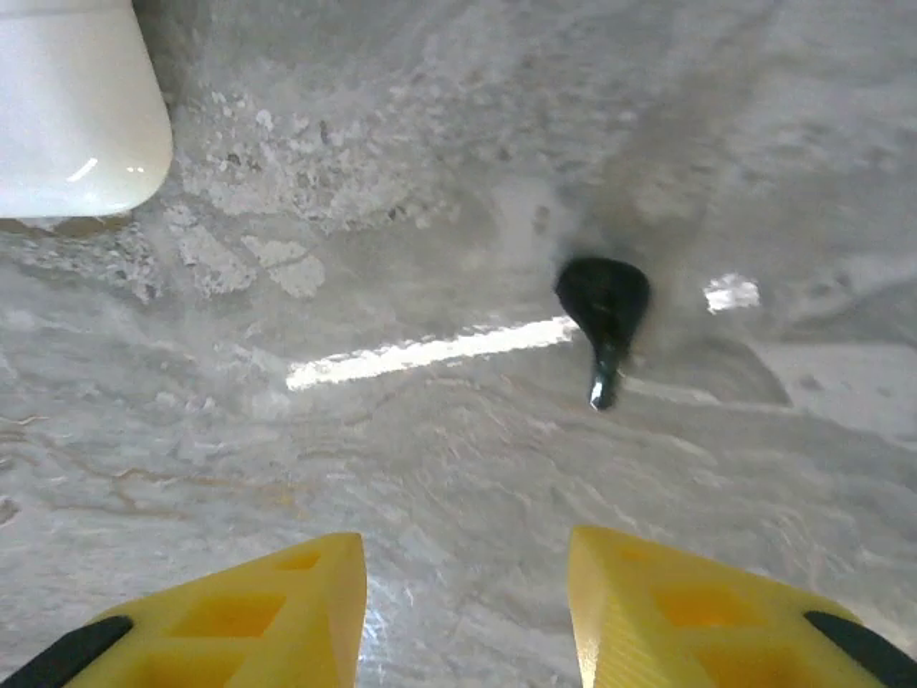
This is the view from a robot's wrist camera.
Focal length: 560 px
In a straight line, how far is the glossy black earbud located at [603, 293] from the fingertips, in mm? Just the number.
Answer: 50
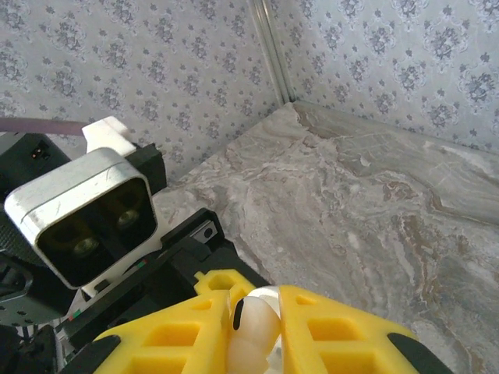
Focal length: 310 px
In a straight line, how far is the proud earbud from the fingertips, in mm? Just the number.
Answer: 9
